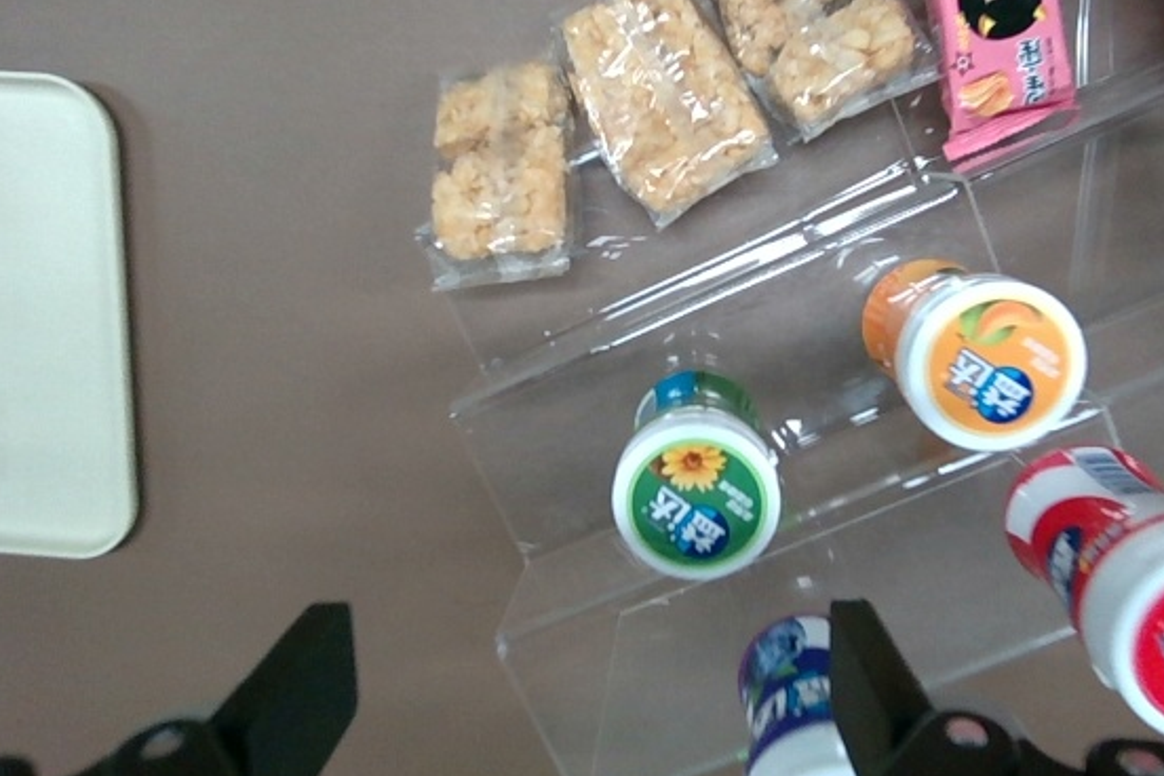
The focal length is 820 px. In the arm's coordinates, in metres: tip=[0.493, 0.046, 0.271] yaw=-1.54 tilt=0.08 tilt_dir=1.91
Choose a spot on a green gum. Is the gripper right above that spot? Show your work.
Green gum: at (699, 490)
Going straight down, the gripper lands at: (649, 443)
Gap right in the image ≈ 0.016 m
Gap up in the image ≈ -0.014 m
Image right, in the arm's axes = (cos(yaw), sin(yaw)) = (cos(-1.54), sin(-1.54)) = (0.031, -1.000)
Image up, in the arm's axes = (-sin(yaw), cos(yaw)) = (1.000, 0.031)
Move = gap right · image right + gap up · image up = 0.016 · (0.031, -1.000) + (-0.014) · (1.000, 0.031) = (-0.014, -0.016) m
New position = tip + move = (0.493, 0.046) + (-0.014, -0.016) = (0.479, 0.030) m
Length of the move = √((-0.014)² + (-0.016)²) = 0.021 m
Lined up (within 0.02 m)? 0.021 ≥ 0.02, so no
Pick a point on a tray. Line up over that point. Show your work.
Tray: at (41, 308)
Going straight down, the gripper lands at: (649, 443)
Gap right in the image ≈ -0.350 m
Gap up in the image ≈ 0.026 m
Image right, in the arm's axes = (cos(yaw), sin(yaw)) = (cos(-1.54), sin(-1.54)) = (0.031, -1.000)
Image up, in the arm's axes = (-sin(yaw), cos(yaw)) = (1.000, 0.031)
Move = gap right · image right + gap up · image up = -0.350 · (0.031, -1.000) + 0.026 · (1.000, 0.031) = (0.015, 0.351) m
New position = tip + move = (0.493, 0.046) + (0.015, 0.351) = (0.508, 0.397) m
Length of the move = √(0.015² + 0.351²) = 0.351 m
Already lined up (within 0.02 m)? 0.351 ≥ 0.02, so no
